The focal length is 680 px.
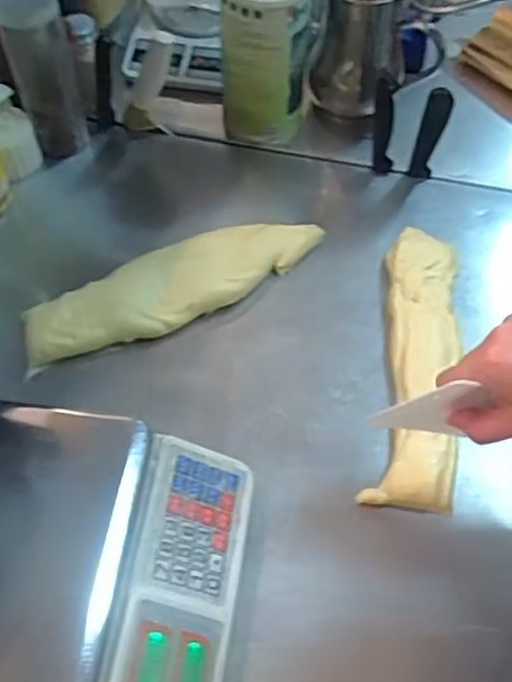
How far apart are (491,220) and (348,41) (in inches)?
10.05

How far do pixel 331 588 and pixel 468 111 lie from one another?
585 millimetres

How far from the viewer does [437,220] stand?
30.96 inches

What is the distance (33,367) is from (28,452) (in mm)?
163

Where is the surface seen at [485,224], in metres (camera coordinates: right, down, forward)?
(0.264, -0.131, 0.786)

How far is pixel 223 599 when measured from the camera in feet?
1.83

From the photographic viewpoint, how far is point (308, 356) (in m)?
0.71

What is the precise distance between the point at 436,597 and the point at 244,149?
0.57 m

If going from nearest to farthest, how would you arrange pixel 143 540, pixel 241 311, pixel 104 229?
pixel 143 540 < pixel 241 311 < pixel 104 229

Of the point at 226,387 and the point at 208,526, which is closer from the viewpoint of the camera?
the point at 208,526

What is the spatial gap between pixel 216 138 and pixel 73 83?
17.8 centimetres

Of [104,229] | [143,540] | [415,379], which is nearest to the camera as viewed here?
[143,540]

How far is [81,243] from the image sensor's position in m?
1.02

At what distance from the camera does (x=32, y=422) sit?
557 millimetres

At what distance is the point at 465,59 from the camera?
0.85m

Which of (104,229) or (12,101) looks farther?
(104,229)

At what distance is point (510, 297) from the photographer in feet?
2.45

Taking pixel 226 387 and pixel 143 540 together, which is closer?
pixel 143 540

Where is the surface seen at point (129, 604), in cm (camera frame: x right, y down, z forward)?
(-9.6, 20.2, 50.4)

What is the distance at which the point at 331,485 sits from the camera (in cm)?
64.4

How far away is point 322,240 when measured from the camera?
0.78 m

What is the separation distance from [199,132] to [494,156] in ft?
1.19

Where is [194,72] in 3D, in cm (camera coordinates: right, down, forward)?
(-7.7, -33.4, 87.7)
